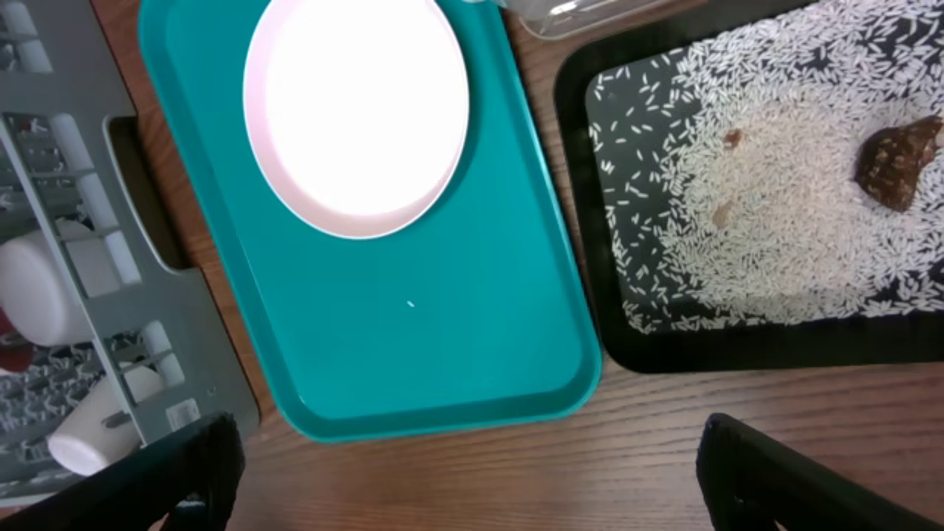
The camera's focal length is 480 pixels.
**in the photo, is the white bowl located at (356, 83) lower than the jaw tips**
No.

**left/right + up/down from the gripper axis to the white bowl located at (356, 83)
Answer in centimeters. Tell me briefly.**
It's 8.2 centimetres left and 4.7 centimetres up.

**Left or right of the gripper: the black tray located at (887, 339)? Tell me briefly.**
Looks like right.

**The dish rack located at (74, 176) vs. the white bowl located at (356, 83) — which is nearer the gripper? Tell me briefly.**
The closer one is the white bowl.

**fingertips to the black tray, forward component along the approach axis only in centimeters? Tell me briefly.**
Looks like 14.3 centimetres.

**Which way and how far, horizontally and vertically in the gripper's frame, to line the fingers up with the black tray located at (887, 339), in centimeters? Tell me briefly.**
Move the gripper 22.3 centimetres right and 7.1 centimetres down.

